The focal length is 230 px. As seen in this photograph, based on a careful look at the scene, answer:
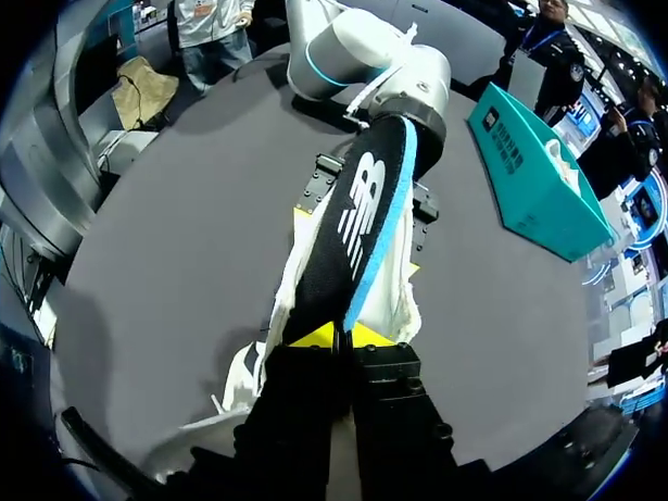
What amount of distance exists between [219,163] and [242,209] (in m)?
0.09

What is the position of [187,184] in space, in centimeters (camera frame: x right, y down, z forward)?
(-19.1, -8.3, 24.5)

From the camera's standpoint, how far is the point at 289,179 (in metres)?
0.27

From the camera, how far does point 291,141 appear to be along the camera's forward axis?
305 mm

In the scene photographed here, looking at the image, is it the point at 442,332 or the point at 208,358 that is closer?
the point at 208,358

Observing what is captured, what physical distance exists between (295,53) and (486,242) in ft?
1.35

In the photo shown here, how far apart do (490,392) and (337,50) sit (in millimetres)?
464

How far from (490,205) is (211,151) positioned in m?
0.46

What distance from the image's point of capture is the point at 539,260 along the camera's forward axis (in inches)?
11.66

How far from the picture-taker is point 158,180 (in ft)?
0.79

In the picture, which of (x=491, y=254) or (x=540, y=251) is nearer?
(x=491, y=254)

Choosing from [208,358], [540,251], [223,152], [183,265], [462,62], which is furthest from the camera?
[462,62]

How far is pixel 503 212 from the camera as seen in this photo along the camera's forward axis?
313 millimetres

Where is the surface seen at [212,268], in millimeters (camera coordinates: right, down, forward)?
(-122, 20, 208)

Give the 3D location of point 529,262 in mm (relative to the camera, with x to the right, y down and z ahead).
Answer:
(333, 26, 288)

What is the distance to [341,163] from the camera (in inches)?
8.39

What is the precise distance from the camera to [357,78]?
0.838 ft

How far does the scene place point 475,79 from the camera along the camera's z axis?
60.87 inches

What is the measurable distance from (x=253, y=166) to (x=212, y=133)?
11.7cm

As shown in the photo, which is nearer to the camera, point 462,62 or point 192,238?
point 192,238

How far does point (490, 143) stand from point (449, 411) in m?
0.49

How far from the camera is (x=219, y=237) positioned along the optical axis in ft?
0.73

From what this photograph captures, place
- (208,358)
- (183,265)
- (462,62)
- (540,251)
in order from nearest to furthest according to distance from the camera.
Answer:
1. (208,358)
2. (183,265)
3. (540,251)
4. (462,62)
